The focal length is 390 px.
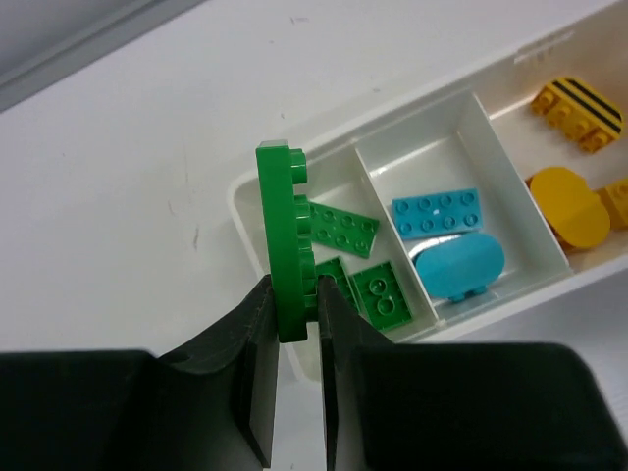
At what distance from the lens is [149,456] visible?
0.042 metres

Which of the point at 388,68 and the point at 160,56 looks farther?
the point at 160,56

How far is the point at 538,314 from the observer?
29.2 centimetres

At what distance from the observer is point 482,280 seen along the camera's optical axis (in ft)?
0.879

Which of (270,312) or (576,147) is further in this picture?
(576,147)

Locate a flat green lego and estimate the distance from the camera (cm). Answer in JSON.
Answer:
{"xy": [286, 235], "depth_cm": 12.9}

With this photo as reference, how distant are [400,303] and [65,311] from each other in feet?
1.015

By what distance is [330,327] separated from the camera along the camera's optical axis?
0.093m

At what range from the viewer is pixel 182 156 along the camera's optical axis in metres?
0.358

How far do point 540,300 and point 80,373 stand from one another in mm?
227

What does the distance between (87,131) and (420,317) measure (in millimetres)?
357

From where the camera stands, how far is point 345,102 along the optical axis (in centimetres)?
33.7

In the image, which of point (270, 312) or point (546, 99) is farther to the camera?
point (546, 99)

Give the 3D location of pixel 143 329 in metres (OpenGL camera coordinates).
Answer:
(-0.156, -0.084, -0.344)

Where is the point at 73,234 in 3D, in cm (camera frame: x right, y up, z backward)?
(-23.6, 0.2, -36.7)

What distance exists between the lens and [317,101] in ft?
1.121

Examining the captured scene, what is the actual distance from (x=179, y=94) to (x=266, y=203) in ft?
0.961

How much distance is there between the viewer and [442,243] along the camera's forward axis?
0.275 metres
